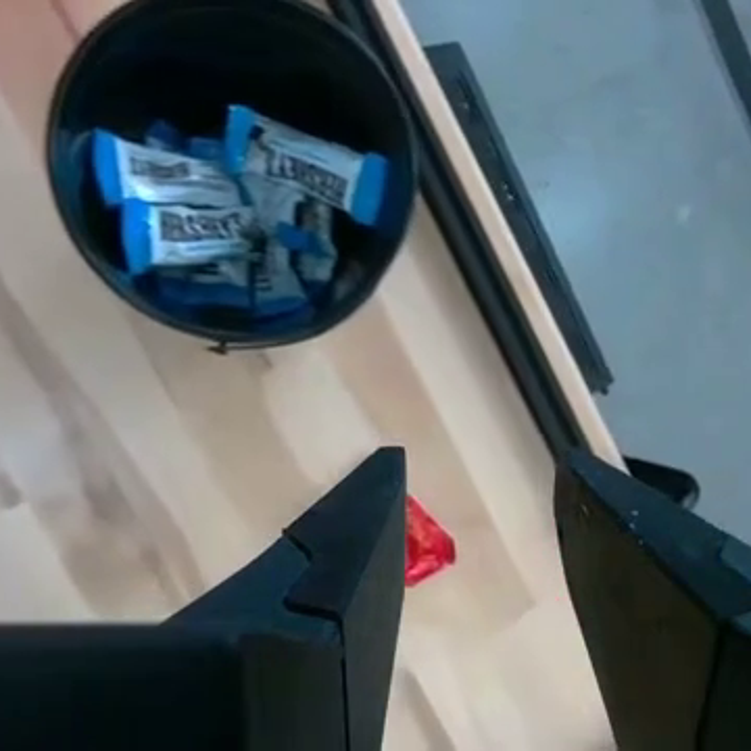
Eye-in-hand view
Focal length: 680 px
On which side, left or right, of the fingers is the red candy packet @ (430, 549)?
left
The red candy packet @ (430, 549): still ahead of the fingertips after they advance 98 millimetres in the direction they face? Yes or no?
Yes.
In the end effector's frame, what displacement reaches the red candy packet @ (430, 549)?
14 millimetres left, 182 millimetres down, 242 millimetres forward.
